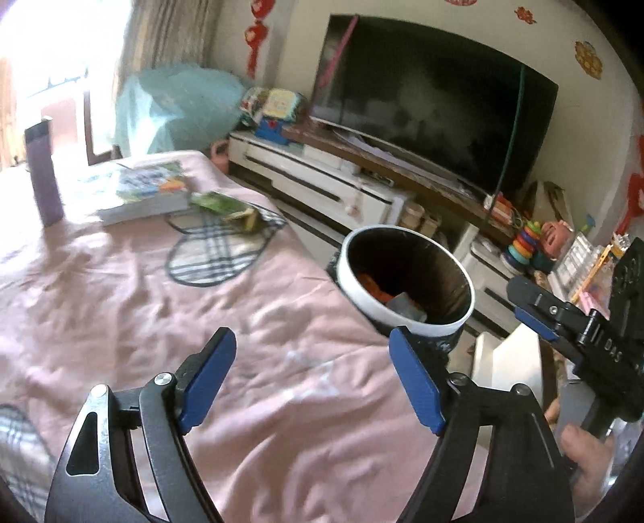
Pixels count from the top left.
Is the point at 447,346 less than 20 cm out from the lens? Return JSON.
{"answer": false}

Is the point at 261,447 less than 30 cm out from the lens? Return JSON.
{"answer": true}

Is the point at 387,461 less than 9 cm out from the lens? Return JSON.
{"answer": false}

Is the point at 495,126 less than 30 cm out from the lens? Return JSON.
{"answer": false}

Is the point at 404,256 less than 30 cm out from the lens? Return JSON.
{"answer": false}

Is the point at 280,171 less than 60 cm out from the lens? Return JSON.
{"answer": false}

